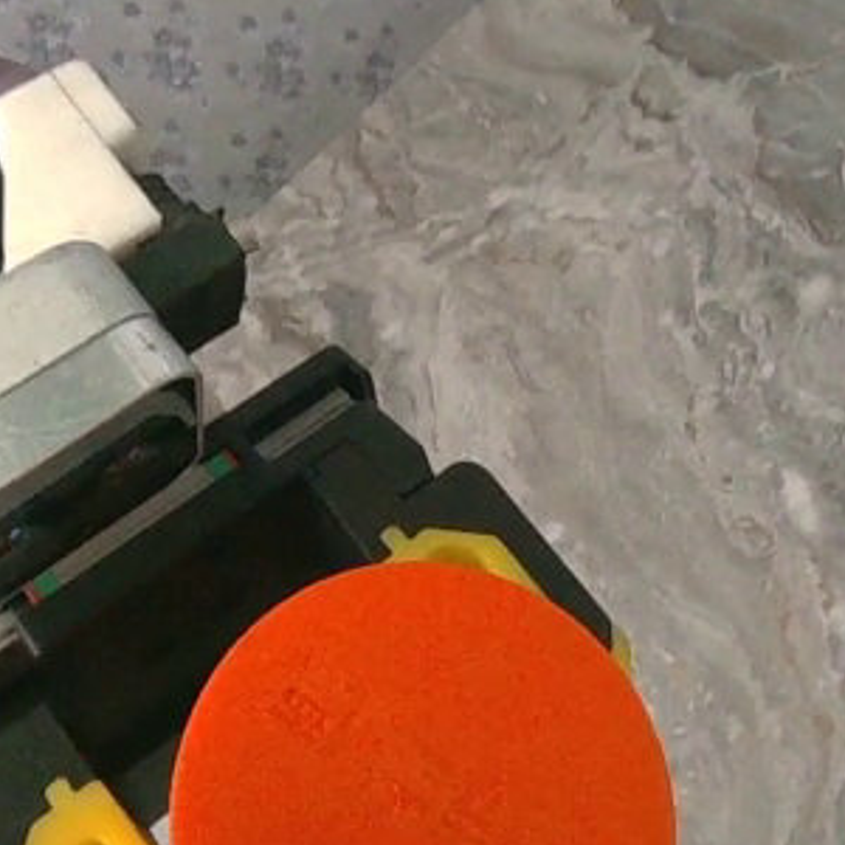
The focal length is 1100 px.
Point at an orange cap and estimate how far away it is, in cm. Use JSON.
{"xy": [423, 787], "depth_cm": 10.3}
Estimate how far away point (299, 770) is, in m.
0.10
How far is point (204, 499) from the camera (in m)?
0.18
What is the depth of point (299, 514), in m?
0.19
